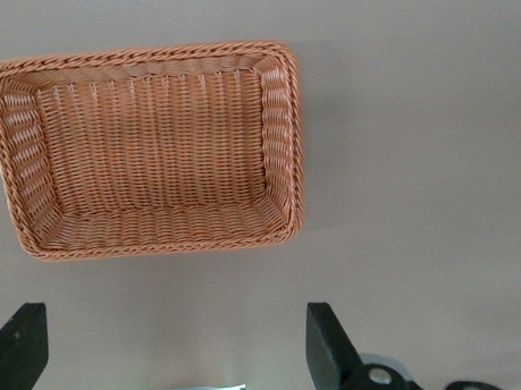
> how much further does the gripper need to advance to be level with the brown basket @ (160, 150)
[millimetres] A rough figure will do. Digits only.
393
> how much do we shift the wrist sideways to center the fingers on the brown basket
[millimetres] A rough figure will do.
47 to the left
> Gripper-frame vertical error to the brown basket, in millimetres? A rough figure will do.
23 up
